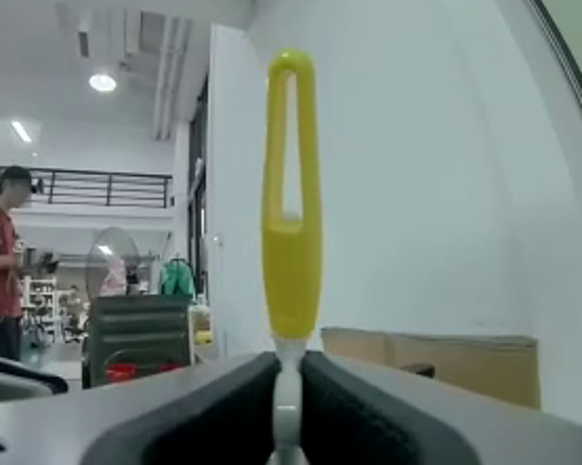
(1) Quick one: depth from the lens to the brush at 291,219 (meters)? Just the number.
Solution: 0.09
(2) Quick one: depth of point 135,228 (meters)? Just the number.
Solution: 5.16
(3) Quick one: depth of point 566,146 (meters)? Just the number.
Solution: 0.33
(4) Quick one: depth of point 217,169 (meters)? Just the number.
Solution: 2.25
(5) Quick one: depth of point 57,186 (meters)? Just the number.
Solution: 4.79
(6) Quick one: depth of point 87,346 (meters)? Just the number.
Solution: 1.28
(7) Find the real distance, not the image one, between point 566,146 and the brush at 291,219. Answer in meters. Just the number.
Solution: 0.45
